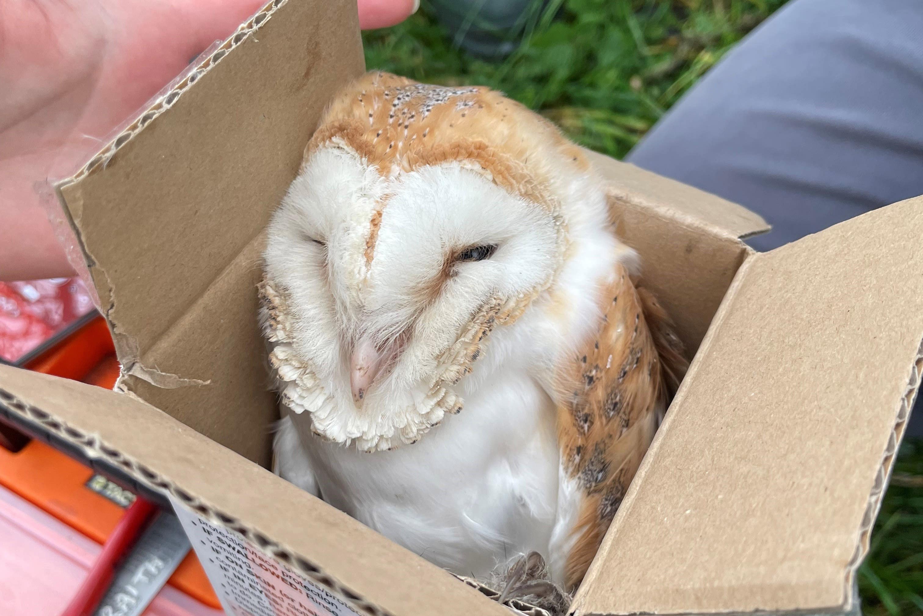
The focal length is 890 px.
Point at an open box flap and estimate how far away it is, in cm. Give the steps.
Position in the image: (678, 199)
Opposite edges: (586, 152), (763, 232)
Span in pixels = √((763 - 586)² + (232 - 152)²) = 194 px
Real span ≈ 7.0 cm
Depth = focal length × real span / span in pixels = 890 × 7.0 / 194 = 32.1 cm
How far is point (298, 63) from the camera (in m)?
0.270
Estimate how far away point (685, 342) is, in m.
0.343
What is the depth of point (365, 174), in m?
0.246
